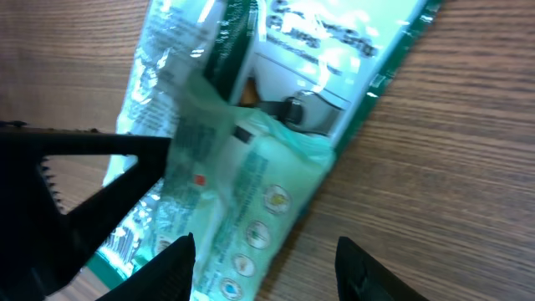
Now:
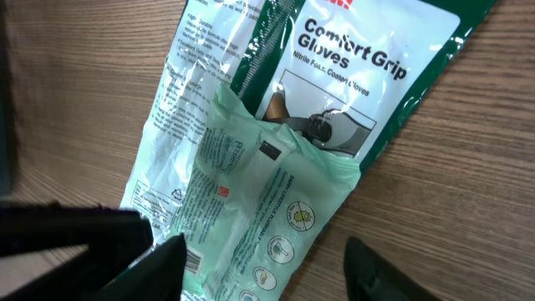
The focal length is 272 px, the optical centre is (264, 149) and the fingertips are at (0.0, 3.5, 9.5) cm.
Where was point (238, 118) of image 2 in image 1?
[211, 105]
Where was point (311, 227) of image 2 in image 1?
[287, 211]
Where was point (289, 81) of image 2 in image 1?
[261, 64]
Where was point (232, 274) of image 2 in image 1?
[212, 263]
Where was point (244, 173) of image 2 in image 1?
[219, 160]
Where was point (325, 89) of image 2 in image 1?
[296, 70]
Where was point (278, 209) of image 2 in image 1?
[253, 194]
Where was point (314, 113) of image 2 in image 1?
[287, 96]
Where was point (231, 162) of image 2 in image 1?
[205, 150]
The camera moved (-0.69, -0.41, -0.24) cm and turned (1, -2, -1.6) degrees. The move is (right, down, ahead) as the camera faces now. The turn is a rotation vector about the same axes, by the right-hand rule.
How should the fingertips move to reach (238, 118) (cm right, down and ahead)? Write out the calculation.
In image 1: (211, 105)
Lens distortion: small
Without the rotation = (211, 105) rotated by (-1, 2, 1.6) degrees = (222, 109)
Parallax in x = 222 - 238 = -16 px
Pixels from centre = 222 - 264 = -42 px
Depth = (focal length * move right - pixels from centre * move ahead) / parallax = (272 * (-0.69) - (-42) * (-0.24)) / (-16) = (-187.68 - 10.08) / (-16) = -197.76 / (-16) = 12.4 cm
Right of the camera = (x - centre x) * depth / focal length = (238 - 264) * 12.4 / 272 = -1.2 cm
Down from the camera = (y - centre y) * depth / focal length = (118 - 149) * 12.4 / 272 = -1.4 cm
Offset = (right, down, depth) - fingertips = (-1.2, -1.4, 12.4) - (0.0, 3.5, 9.5) = (-1.2, -4.9, 2.9) cm
Between the fingers? no
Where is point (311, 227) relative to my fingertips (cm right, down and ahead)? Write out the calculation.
In image 1: (287, 211)
Lens distortion: small
Without the rotation = (287, 211) rotated by (-1, 2, 1.6) degrees = (295, 217)
Parallax in x = 295 - 311 = -16 px
Pixels from centre = 295 - 264 = 31 px
Depth = (focal length * move right - pixels from centre * move ahead) / parallax = (272 * (-0.69) - 31 * (-0.24)) / (-16) = (-187.68 - (-7.44)) / (-16) = -180.24 / (-16) = 11.3 cm
Right of the camera = (x - centre x) * depth / focal length = (311 - 264) * 11.3 / 272 = 2.0 cm
Down from the camera = (y - centre y) * depth / focal length = (227 - 149) * 11.3 / 272 = 3.2 cm
Offset = (right, down, depth) - fingertips = (2.0, 3.2, 11.3) - (0.0, 3.5, 9.5) = (2.0, -0.3, 1.8) cm
Between the fingers? no
